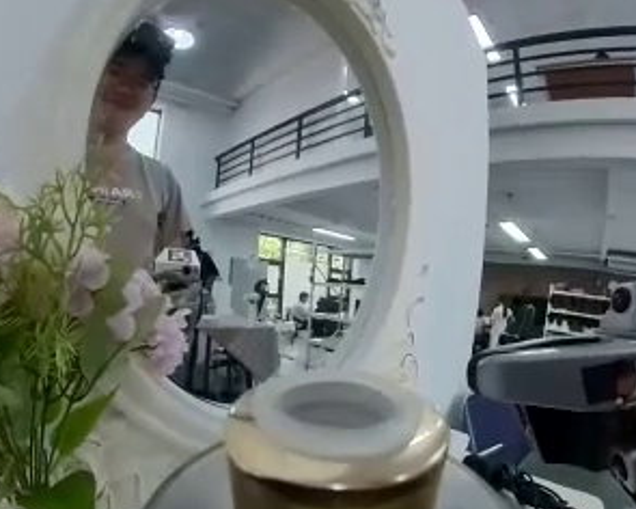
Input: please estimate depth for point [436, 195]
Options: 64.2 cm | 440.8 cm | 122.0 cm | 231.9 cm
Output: 64.2 cm
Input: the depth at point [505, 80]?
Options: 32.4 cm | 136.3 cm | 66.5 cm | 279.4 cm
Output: 279.4 cm
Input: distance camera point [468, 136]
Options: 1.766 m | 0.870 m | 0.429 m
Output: 0.870 m
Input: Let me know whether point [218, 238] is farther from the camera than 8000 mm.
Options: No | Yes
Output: No
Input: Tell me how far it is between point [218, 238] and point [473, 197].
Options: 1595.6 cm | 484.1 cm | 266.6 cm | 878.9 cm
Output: 484.1 cm
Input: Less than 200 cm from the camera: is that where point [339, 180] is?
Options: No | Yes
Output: No
